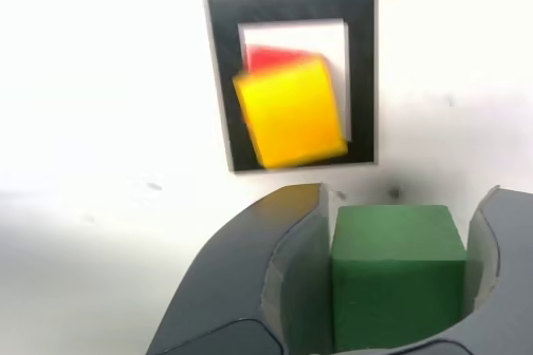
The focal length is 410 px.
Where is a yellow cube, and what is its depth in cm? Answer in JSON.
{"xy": [287, 103], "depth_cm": 17.9}
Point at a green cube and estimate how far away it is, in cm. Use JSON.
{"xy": [396, 299], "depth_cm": 11.7}
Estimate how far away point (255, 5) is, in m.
0.232
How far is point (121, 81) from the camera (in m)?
0.243
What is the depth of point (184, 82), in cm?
24.7
